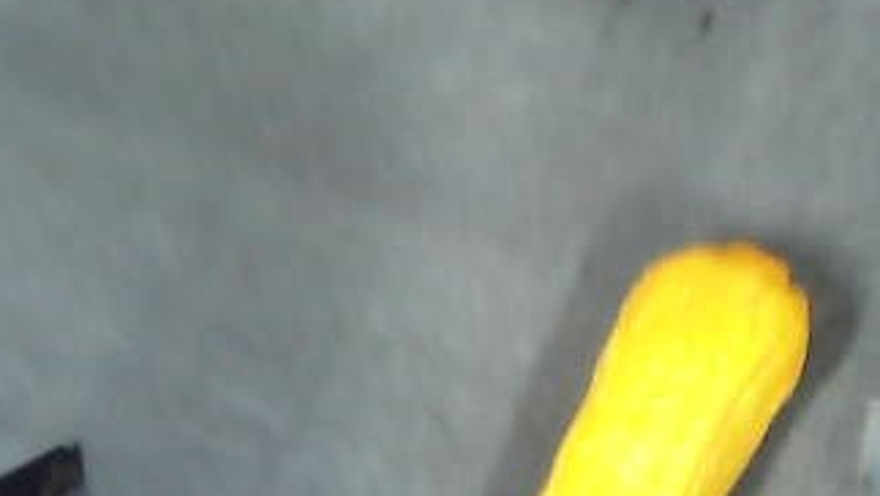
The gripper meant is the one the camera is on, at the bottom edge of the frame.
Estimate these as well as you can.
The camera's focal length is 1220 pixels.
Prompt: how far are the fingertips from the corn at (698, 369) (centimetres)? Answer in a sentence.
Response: The gap from the gripper tips to the corn is around 14.2 cm.

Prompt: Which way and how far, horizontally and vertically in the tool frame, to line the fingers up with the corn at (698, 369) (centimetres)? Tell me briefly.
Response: It's 4.7 cm to the right and 5.1 cm down.

